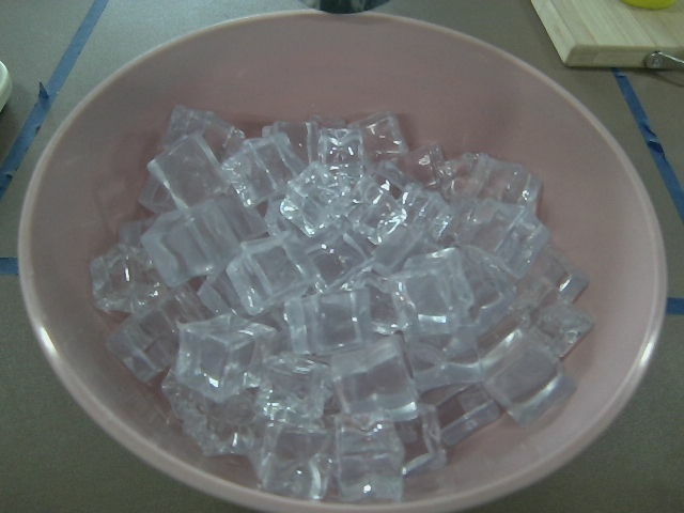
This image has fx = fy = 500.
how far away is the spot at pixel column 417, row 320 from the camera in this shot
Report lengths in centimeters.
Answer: 17.6
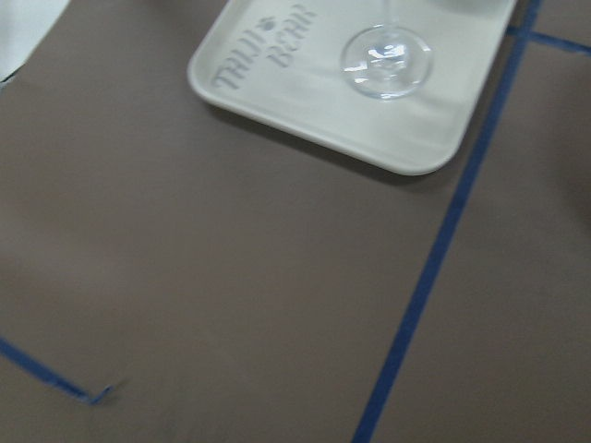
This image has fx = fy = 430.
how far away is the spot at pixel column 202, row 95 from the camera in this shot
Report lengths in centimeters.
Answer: 35.4
